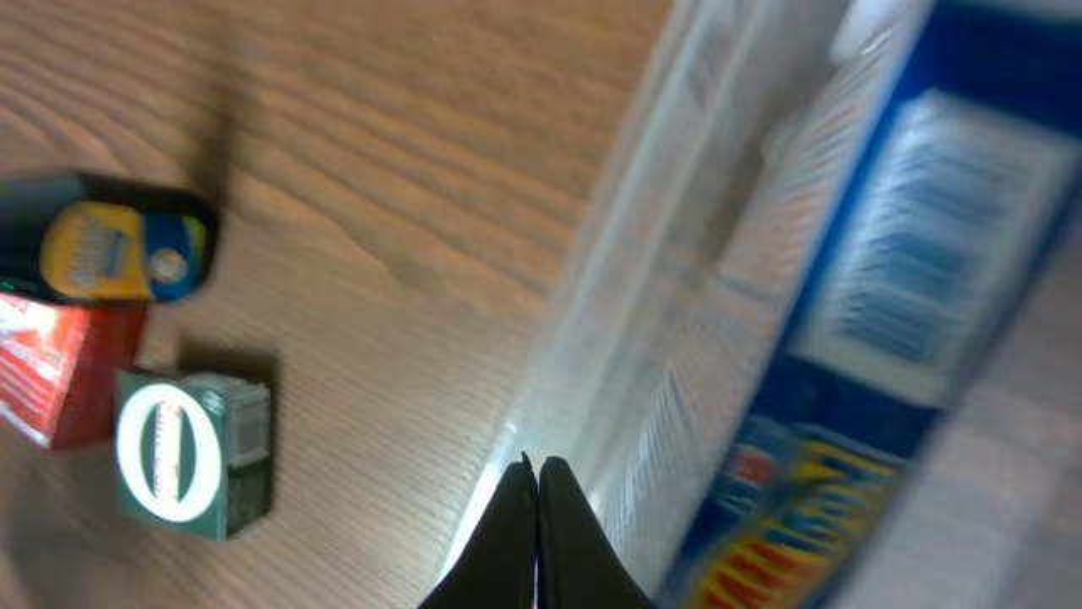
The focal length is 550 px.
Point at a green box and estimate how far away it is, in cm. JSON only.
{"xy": [193, 422], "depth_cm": 21.9}
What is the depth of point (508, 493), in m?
0.08
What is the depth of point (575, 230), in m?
0.19
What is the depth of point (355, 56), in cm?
21.9
